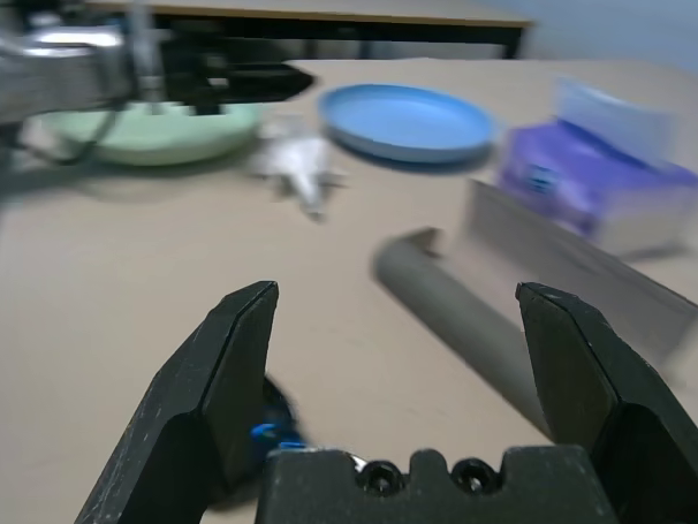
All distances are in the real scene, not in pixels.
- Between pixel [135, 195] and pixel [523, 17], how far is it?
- approximately 1.432 meters
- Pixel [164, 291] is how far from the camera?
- approximately 0.249 meters
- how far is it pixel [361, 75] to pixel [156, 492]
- approximately 0.650 meters
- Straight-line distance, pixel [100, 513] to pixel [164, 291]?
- approximately 0.200 meters
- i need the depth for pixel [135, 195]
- approximately 0.320 meters
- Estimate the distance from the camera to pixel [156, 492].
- approximately 0.069 meters
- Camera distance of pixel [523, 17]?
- approximately 1.365 meters
